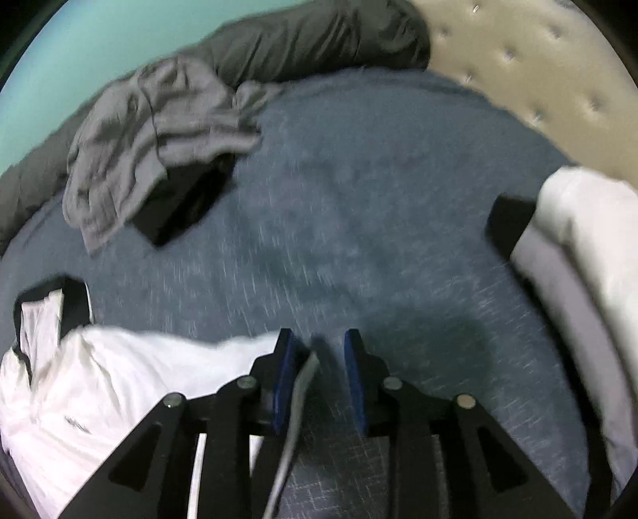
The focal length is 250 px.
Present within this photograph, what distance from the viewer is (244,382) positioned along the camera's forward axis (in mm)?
77

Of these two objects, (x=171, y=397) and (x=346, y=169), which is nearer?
(x=171, y=397)

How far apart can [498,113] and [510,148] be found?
0.133m

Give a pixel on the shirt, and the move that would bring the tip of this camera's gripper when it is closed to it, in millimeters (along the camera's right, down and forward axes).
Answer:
(120, 379), offset (-160, 48, 7)

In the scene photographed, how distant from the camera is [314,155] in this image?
267 millimetres

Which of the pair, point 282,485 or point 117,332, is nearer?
point 282,485

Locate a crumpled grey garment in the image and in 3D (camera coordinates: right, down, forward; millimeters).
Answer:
(160, 136), at (-261, -228, 296)

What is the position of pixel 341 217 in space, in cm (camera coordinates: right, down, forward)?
(2.0, -5.0, 21.0)

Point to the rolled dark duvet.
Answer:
(303, 40)

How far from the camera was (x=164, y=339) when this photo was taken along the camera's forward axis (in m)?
0.153

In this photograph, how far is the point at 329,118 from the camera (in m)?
0.319

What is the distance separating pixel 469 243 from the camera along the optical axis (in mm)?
179

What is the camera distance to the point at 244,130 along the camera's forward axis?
314 millimetres

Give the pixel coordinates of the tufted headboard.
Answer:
[538, 72]

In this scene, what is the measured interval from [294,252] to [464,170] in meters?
0.211

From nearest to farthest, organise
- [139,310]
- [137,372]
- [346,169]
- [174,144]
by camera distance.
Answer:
1. [137,372]
2. [139,310]
3. [346,169]
4. [174,144]

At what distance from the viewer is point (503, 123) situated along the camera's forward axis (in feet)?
0.855

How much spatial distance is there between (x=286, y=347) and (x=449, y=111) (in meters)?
0.421

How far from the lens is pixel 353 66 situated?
45.1 cm

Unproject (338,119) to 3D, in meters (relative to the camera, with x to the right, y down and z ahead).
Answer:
(0.030, -0.231, 0.314)

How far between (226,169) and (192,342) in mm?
194
